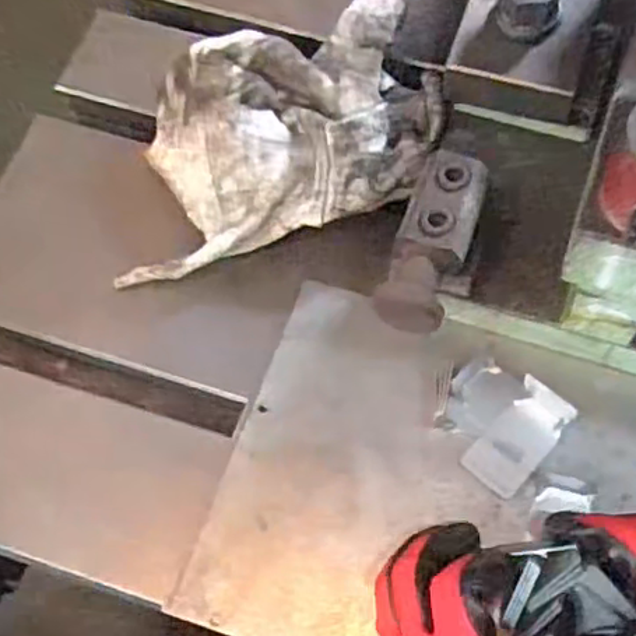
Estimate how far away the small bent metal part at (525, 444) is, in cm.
45.2
